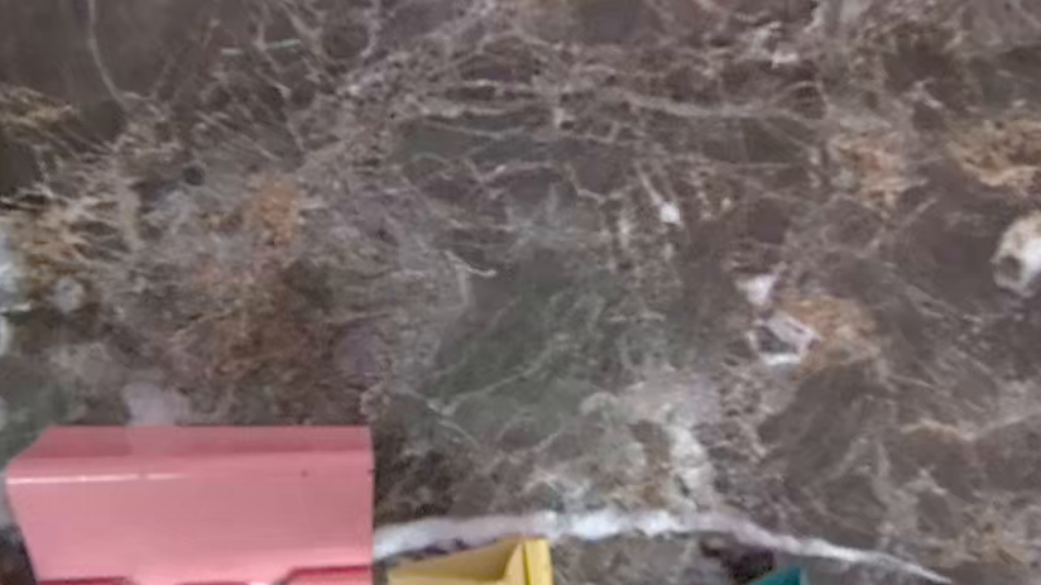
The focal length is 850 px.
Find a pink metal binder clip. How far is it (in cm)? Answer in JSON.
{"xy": [193, 519], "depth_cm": 12.5}
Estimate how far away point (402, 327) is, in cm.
14.5
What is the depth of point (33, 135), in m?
0.14
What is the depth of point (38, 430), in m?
0.14
